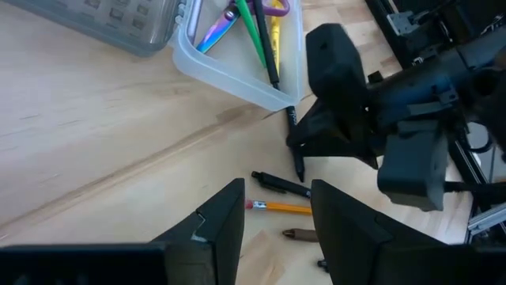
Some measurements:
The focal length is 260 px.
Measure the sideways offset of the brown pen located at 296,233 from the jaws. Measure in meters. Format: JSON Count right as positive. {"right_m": 0.028}
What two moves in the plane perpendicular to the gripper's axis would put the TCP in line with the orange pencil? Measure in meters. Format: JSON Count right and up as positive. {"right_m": -0.007, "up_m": -0.075}
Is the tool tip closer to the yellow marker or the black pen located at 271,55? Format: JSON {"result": "black pen"}
